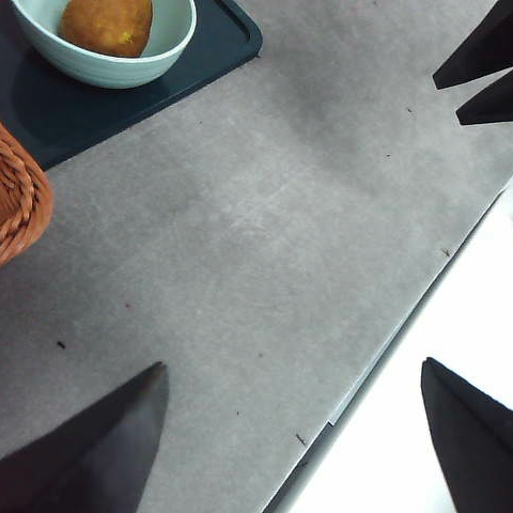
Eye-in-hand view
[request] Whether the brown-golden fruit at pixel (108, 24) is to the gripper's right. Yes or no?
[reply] No.
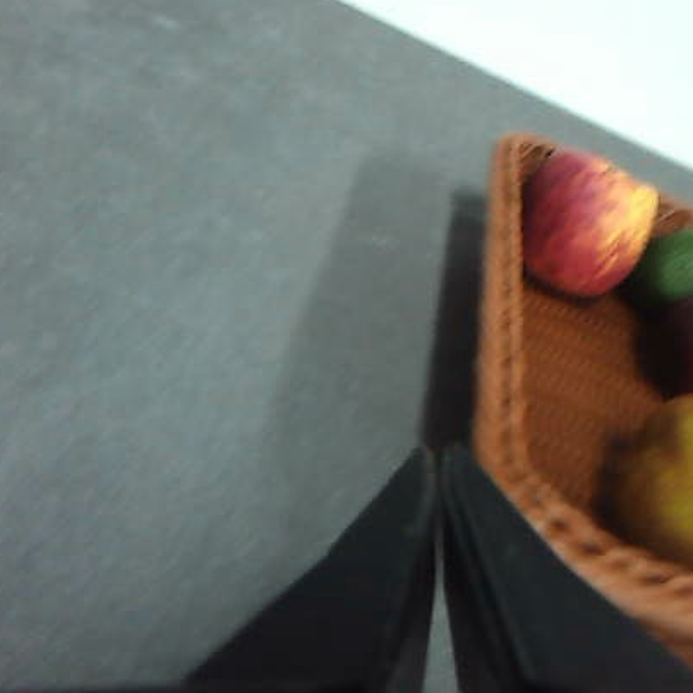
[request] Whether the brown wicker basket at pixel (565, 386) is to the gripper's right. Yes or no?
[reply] Yes.
